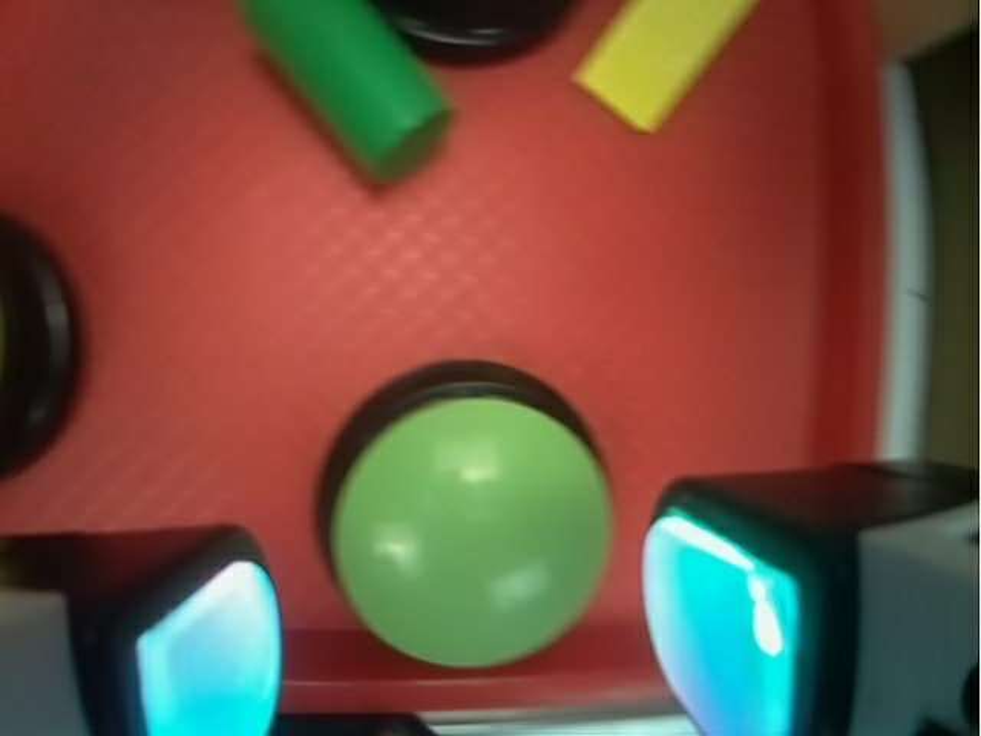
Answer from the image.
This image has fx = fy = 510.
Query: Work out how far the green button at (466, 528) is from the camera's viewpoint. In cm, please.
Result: 12.8 centimetres.
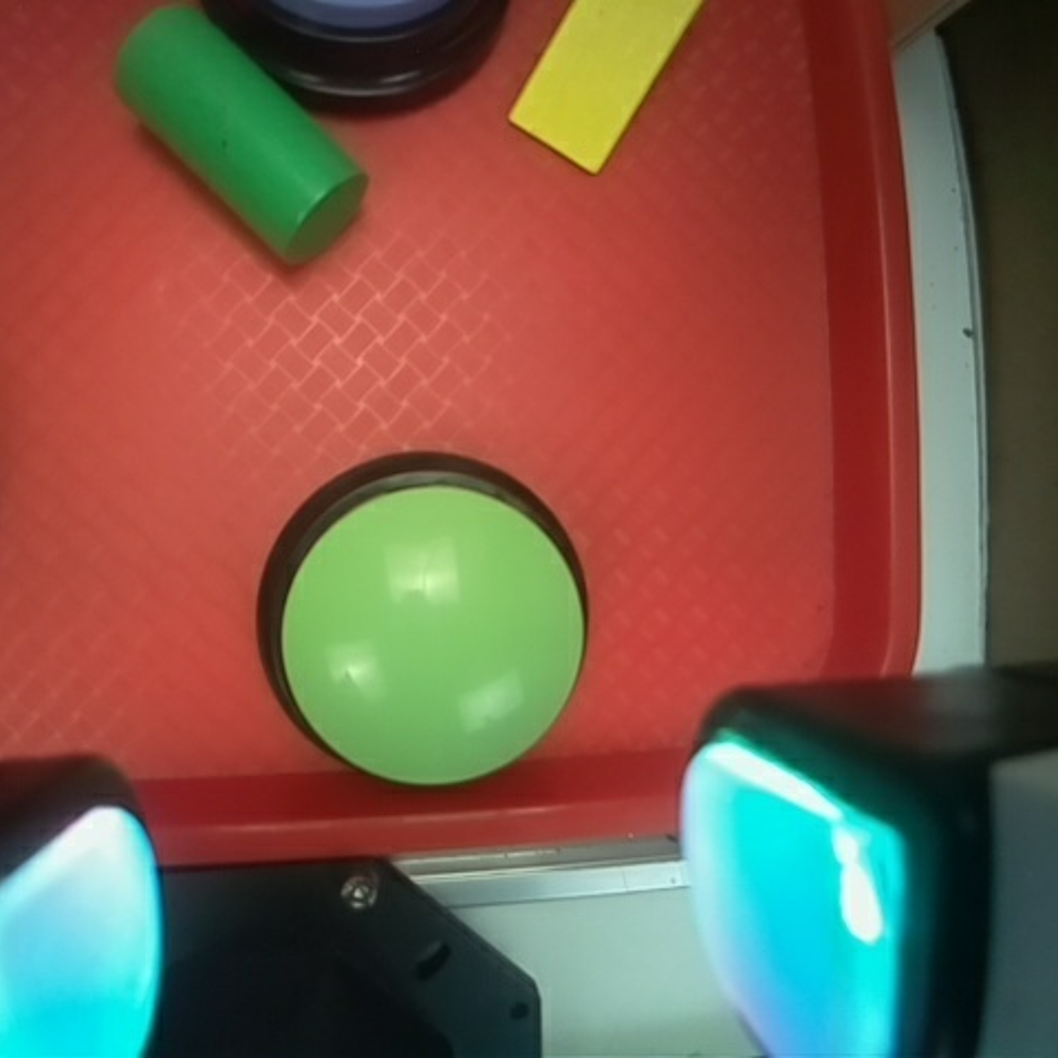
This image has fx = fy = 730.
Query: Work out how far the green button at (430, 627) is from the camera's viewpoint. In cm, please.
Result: 17.1 centimetres.
